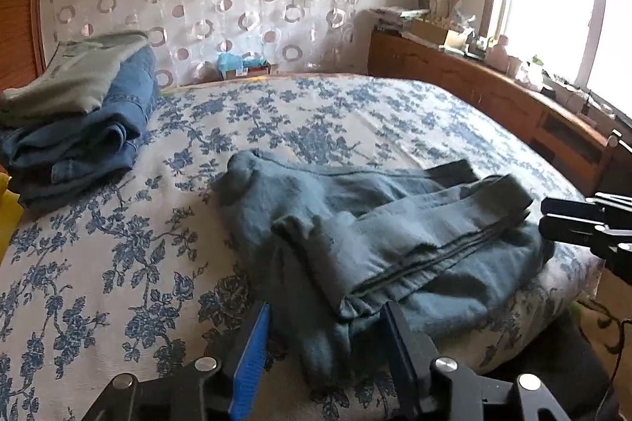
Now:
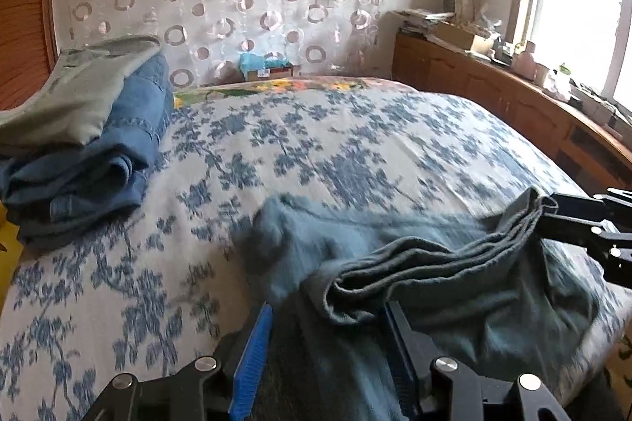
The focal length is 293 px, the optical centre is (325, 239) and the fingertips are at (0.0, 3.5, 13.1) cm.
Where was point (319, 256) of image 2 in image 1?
[283, 186]
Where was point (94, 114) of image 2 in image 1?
[96, 89]
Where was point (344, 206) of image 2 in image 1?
[306, 162]
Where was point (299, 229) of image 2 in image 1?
[266, 169]
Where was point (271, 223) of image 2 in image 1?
[242, 165]
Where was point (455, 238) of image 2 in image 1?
[404, 183]
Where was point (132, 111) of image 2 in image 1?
[127, 90]
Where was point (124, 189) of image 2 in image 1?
[118, 153]
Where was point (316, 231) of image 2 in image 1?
[280, 172]
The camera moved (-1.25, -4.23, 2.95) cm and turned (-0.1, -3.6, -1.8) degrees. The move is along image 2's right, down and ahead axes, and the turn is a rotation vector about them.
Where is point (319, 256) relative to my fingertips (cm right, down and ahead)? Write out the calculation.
Same point in image 1: (283, 186)
Lens distortion: small
Corrected for the turn = (283, 186) rotated by (0.1, 3.6, 1.8) degrees = (303, 185)
Disparity in y = 185 − 256 = -71 px
Pixels from centre = 185 − 239 = -54 px
Depth = (focal length × move down − pixels from centre × move ahead) ÷ disparity = (293 × (-4.23) − (-54) × 2.95) ÷ (-71) = (-1239.39 − (-159.3)) ÷ (-71) = -1080.09 ÷ (-71) = 15.2 cm
Right of the camera = (x − centre x) × depth ÷ focal length = (319 − 325) × 15.2 ÷ 293 = -0.3 cm
Down from the camera = (y − centre y) × depth ÷ focal length = (256 − 239) × 15.2 ÷ 293 = 0.9 cm
From the fingertips = (right, down, depth) − fingertips = (-0.3, 0.9, 15.2) − (0.0, 3.5, 13.1) = (-0.3, -2.6, 2.1) cm
Would the fingertips close on that exact spot? no
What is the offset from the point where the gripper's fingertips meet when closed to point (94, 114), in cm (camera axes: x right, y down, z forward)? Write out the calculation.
Same point in image 1: (96, 89)
Lens distortion: too large to triangulate
Estimated depth ≈ 14.1 cm
Right of the camera ≈ -16.0 cm
Down from the camera ≈ -8.6 cm
From the fingertips = (right, down, depth) − fingertips = (-16.0, -8.6, 14.1) − (0.0, 3.5, 13.1) = (-16.0, -12.1, 1.0) cm
Would the fingertips close on that exact spot? no
